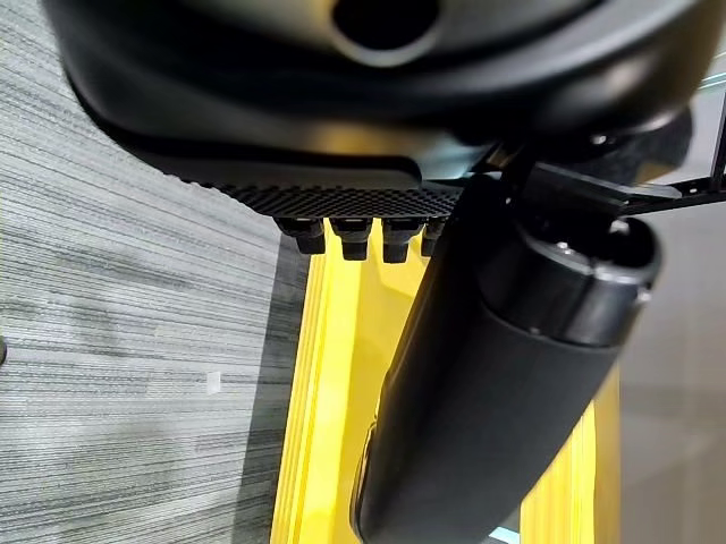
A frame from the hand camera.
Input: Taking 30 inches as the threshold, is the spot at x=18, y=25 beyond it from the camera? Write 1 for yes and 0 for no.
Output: 0
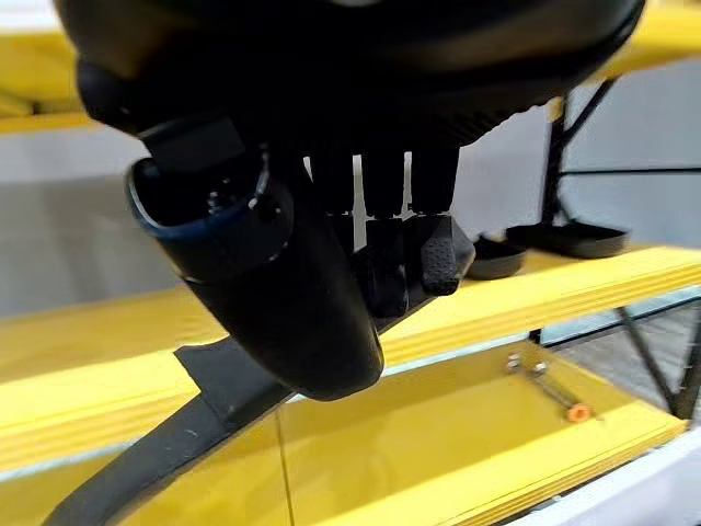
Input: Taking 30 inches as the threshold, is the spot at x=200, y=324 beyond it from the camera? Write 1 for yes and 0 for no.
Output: 0
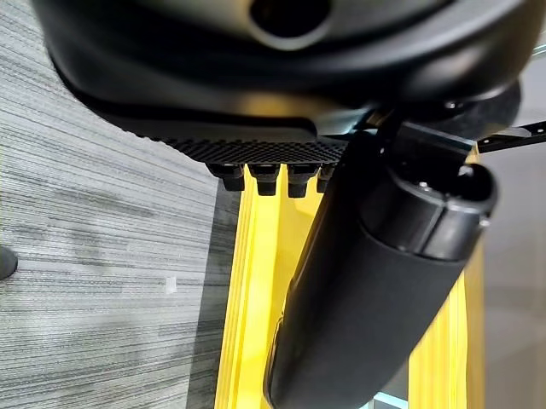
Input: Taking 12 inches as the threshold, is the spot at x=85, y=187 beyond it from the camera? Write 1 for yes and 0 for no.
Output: 1
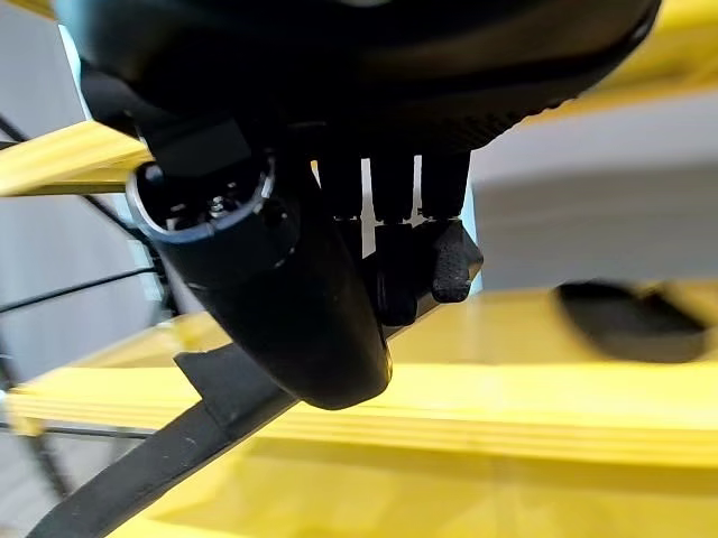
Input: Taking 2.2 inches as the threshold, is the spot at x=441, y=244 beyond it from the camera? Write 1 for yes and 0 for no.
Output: 1
